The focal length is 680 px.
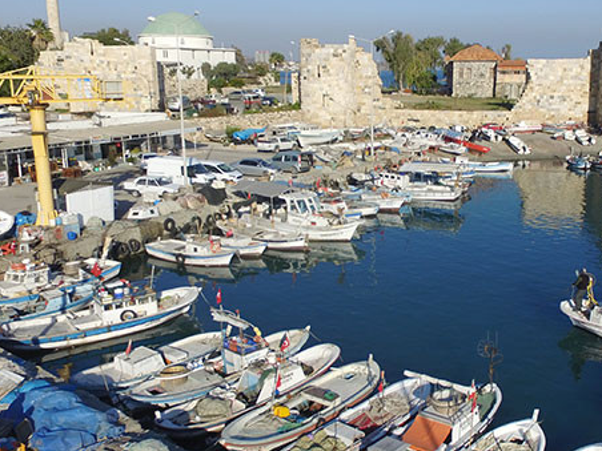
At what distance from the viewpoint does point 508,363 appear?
1914 cm

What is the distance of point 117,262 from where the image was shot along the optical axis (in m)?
27.4

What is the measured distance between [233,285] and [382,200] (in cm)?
1340

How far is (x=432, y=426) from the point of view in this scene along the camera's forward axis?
13.9 m

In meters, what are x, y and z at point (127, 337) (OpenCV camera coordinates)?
(-5.31, 3.47, 22.08)

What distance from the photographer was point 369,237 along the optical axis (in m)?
34.1

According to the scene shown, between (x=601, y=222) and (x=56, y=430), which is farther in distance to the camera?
(x=601, y=222)

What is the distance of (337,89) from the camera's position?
6396 centimetres

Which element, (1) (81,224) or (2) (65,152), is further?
(2) (65,152)

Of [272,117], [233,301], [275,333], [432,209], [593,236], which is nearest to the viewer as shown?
[275,333]

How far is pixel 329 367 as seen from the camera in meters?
17.9

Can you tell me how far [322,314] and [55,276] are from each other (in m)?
9.25

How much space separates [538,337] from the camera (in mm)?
20785

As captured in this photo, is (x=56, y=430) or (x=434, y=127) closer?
(x=56, y=430)

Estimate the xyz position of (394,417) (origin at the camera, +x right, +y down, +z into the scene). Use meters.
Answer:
(2.09, 4.24, 14.89)

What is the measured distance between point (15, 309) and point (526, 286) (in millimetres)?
17551

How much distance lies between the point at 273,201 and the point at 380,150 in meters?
16.8

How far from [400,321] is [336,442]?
355 inches

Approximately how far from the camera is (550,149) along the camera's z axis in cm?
5824

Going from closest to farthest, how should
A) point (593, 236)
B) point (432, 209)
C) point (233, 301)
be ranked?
1. point (233, 301)
2. point (593, 236)
3. point (432, 209)

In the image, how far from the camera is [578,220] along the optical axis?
3627 centimetres

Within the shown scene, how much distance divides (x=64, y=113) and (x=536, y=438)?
160ft

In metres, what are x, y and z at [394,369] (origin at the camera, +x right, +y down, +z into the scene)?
(2.65, 4.03, 18.86)
